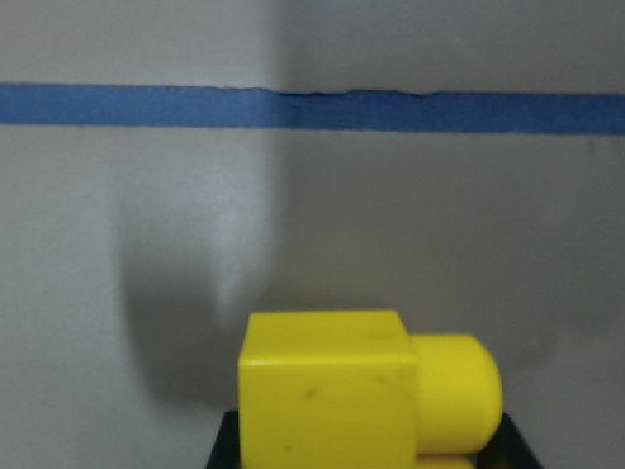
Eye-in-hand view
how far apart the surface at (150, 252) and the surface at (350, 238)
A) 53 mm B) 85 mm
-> A
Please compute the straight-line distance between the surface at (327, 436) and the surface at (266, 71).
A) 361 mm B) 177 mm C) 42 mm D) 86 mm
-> D
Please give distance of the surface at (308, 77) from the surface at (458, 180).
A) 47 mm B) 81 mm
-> A
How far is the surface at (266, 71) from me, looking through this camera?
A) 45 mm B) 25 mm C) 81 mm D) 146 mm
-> D
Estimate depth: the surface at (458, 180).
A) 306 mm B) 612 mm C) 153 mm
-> C
